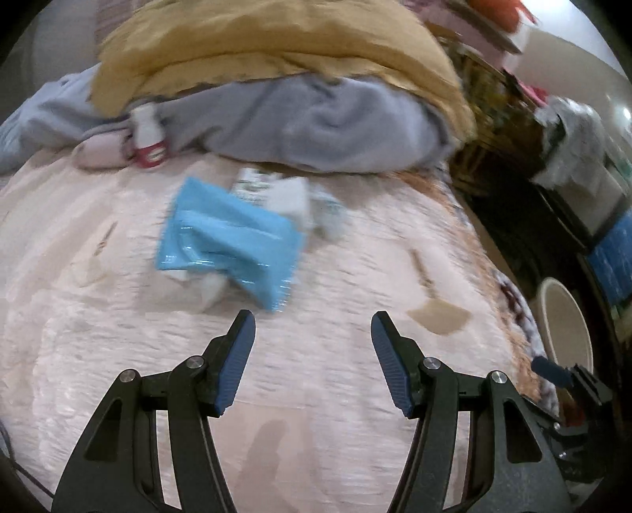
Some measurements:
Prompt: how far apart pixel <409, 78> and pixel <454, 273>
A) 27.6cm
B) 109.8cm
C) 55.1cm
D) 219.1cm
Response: A

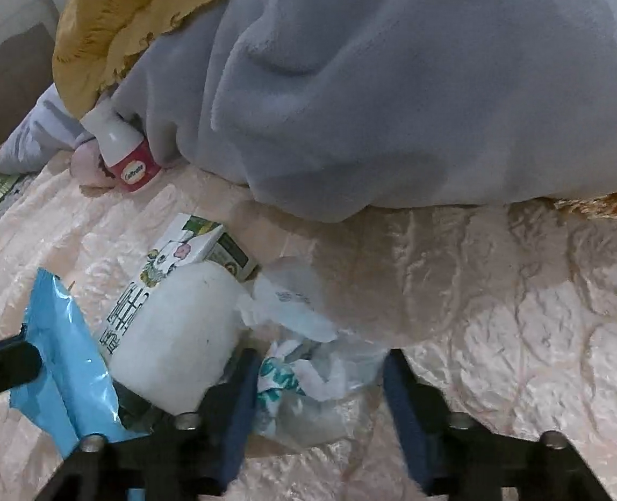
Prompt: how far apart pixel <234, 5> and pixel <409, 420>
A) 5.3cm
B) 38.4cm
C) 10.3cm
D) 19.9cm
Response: D

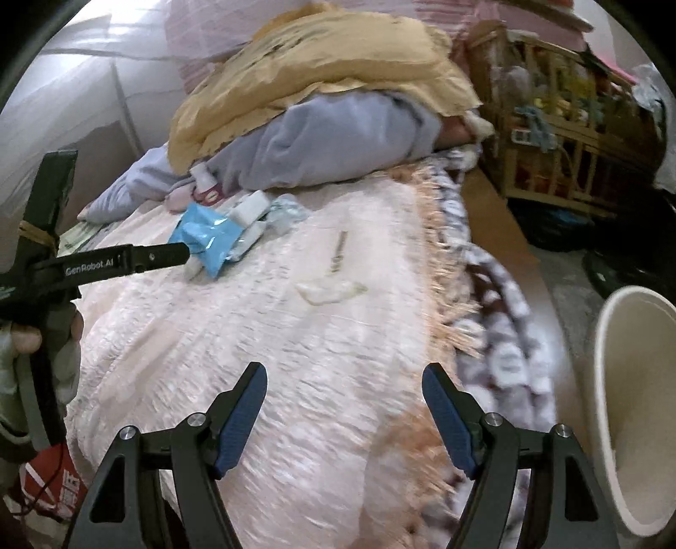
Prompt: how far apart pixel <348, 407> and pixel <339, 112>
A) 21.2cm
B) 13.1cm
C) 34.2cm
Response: C

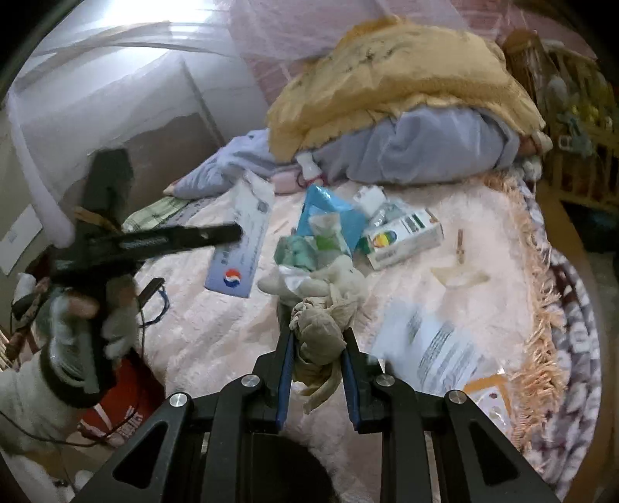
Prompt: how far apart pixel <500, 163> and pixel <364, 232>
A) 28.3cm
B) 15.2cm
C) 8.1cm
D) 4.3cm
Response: A

